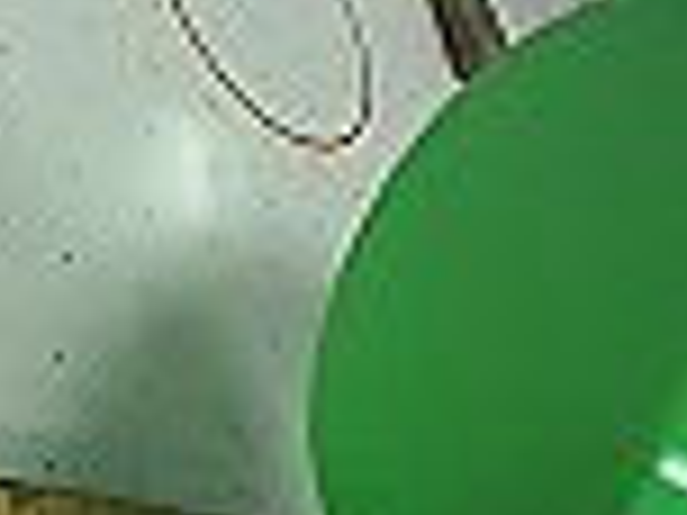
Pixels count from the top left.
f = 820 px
Would you say pixel [40, 338] or pixel [49, 76] is farther from the camera?
pixel [49, 76]

depth check: pixel [447, 447] vs pixel [293, 311], which is farther
pixel [293, 311]

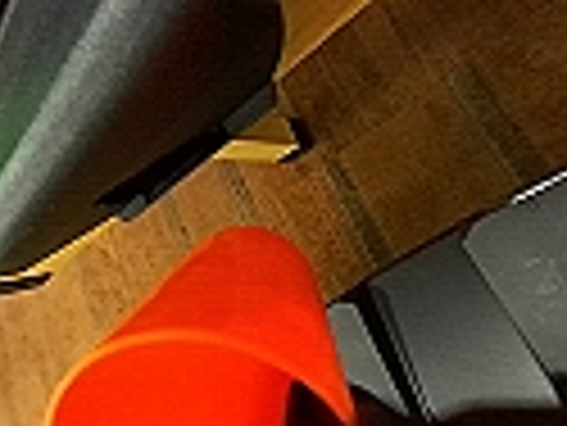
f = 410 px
Would you say pixel [319, 369] or pixel [374, 310] is farther from the camera?
pixel [374, 310]

depth check: the orange bowl seen at [215, 342] vs pixel [537, 360], which is farther
pixel [537, 360]

